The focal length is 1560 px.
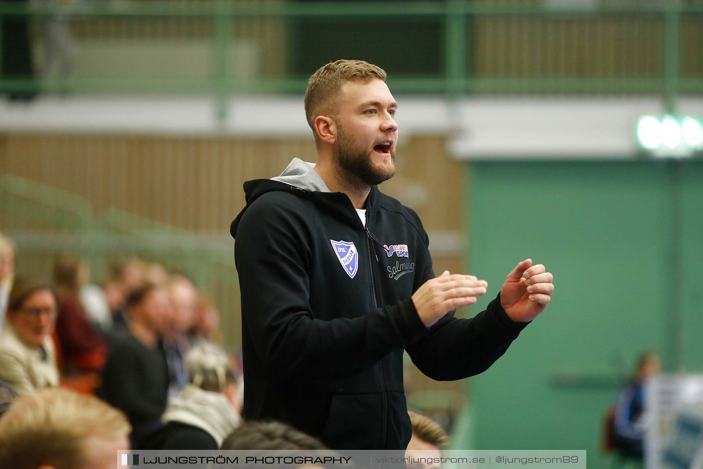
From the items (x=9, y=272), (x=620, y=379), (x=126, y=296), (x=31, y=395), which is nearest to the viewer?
(x=31, y=395)

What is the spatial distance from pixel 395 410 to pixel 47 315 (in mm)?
3663

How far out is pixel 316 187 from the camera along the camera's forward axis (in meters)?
4.11

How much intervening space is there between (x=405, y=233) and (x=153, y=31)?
1588 centimetres

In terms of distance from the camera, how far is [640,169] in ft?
59.0

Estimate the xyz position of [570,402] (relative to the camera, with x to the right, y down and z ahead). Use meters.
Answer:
(2.48, 1.90, 17.72)

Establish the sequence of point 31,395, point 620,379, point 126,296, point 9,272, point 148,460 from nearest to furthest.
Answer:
1. point 31,395
2. point 148,460
3. point 9,272
4. point 126,296
5. point 620,379

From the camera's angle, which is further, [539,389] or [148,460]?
[539,389]

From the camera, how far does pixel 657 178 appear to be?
59.2 ft

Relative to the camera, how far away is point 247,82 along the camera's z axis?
18094 mm

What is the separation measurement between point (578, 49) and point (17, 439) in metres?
16.6

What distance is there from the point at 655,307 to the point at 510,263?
5.68 ft

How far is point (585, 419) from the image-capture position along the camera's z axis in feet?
58.0

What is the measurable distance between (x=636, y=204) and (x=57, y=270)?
8714 millimetres

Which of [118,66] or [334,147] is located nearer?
[334,147]

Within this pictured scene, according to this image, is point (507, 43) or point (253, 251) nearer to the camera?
point (253, 251)

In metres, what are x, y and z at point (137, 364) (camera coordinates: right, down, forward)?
(-1.26, 0.77, 9.20)

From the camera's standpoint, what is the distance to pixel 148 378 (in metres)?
9.21

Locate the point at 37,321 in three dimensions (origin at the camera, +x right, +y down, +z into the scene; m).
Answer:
(-1.44, 0.40, 7.15)

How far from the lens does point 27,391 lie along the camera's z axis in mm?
6391

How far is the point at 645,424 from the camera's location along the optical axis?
14570 millimetres

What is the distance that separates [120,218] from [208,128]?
4.88ft

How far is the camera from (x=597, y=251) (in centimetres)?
1797
